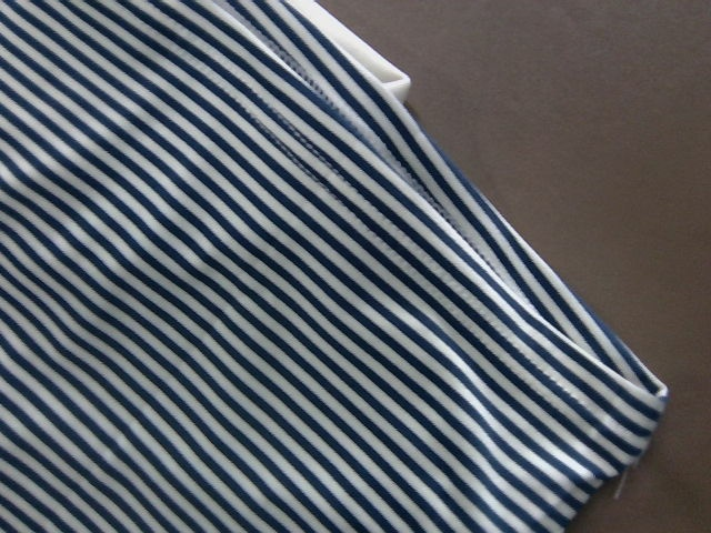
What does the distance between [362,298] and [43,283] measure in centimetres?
11.5

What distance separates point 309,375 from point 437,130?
0.311ft

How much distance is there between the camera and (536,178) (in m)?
0.173

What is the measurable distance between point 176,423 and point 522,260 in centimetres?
13.0

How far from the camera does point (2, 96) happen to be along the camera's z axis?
0.192m

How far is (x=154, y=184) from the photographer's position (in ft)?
0.598

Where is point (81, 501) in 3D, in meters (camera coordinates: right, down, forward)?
(-0.095, 0.082, 0.177)

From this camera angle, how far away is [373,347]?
0.174 meters

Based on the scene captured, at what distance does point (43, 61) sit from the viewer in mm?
192

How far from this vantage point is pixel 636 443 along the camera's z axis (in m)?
0.165

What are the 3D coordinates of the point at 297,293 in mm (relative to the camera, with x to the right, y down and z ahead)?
(-21, 10, 178)

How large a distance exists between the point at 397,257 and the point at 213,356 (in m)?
0.073

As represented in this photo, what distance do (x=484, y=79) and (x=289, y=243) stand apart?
0.088m

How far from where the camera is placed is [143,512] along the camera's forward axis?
175 millimetres

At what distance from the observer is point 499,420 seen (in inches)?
6.70

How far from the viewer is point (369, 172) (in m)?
0.172

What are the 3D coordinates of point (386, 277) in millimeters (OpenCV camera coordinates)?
(10, 4, 174)

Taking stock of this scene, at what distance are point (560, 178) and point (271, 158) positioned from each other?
99 mm
